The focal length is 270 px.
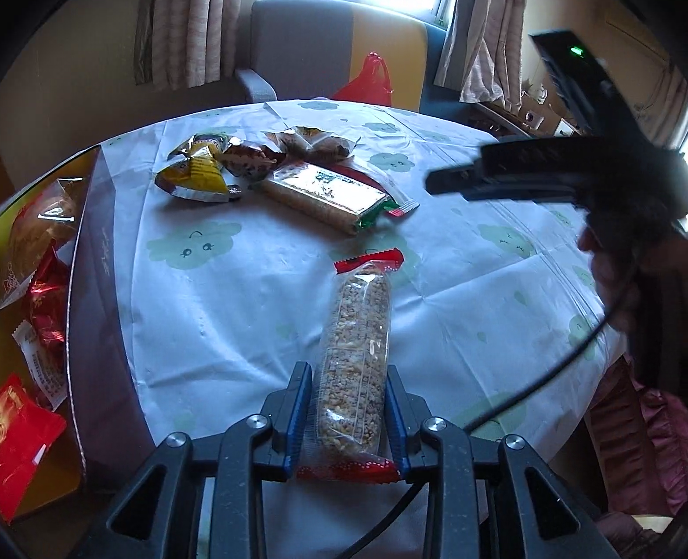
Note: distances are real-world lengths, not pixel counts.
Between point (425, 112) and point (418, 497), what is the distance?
141.8 cm

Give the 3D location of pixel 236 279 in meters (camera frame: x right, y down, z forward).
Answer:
(-0.065, -0.001, 0.154)

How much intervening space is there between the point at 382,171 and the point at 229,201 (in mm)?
163

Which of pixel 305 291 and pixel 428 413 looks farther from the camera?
pixel 305 291

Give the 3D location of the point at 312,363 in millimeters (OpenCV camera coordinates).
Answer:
(-16, 42, 130)

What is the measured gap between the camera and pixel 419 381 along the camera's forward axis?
0.436 ft

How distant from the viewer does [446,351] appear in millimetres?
148

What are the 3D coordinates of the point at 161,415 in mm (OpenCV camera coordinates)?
(-88, 63, 95)

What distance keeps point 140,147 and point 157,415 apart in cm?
34.7

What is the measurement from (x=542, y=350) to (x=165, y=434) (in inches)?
9.74

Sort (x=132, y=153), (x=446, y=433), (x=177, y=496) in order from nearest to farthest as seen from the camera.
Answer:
(x=177, y=496) → (x=446, y=433) → (x=132, y=153)

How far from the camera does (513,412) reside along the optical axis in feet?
0.417

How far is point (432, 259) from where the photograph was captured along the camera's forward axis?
196 millimetres

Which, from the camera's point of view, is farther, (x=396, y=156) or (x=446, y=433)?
(x=396, y=156)

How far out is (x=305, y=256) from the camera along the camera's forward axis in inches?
6.94

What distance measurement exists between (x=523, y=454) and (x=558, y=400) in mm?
141

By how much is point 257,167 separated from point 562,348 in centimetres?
29.9

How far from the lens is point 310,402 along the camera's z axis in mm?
103

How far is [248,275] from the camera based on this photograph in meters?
0.158

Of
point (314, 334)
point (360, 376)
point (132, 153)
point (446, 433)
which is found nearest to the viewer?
point (446, 433)

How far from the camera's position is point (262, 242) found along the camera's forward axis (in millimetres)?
178

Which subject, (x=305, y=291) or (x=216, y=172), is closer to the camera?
(x=305, y=291)

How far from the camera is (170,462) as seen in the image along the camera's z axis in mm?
48
